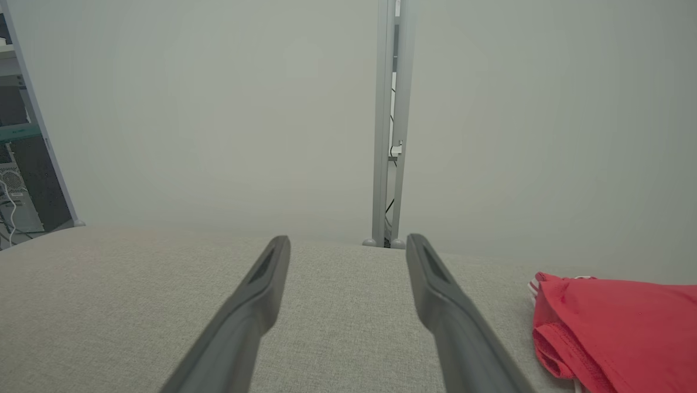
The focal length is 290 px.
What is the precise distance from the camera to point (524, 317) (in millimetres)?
307

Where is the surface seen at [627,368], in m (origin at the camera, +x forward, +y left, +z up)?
(0.214, -0.224, -0.137)

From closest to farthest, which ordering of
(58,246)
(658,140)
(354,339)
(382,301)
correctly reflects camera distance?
(354,339) < (382,301) < (58,246) < (658,140)

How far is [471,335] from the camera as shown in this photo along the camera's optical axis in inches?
2.63

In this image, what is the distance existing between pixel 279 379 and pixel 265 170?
0.59 meters

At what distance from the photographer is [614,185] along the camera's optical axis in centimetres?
63.4

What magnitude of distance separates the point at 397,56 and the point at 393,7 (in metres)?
0.09

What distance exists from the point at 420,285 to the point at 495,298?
1.015 ft

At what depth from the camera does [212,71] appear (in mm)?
701

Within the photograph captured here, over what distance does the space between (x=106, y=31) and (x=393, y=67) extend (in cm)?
69.7

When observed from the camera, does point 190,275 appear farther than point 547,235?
No

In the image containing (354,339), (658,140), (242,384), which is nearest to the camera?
(242,384)

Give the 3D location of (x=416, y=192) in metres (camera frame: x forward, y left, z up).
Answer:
(0.725, -0.169, 0.009)

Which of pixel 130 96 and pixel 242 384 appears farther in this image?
pixel 130 96

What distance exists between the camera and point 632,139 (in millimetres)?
605

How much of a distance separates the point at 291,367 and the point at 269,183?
0.58m

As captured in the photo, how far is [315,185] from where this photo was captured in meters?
0.75

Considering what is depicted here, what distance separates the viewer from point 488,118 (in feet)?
2.13

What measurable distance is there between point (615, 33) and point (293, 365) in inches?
31.63

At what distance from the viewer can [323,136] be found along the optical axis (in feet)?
2.34

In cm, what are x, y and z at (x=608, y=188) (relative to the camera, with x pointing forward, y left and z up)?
(63.8, -58.0, 1.8)

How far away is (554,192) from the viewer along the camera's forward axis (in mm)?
662

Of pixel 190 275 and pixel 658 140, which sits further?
pixel 658 140
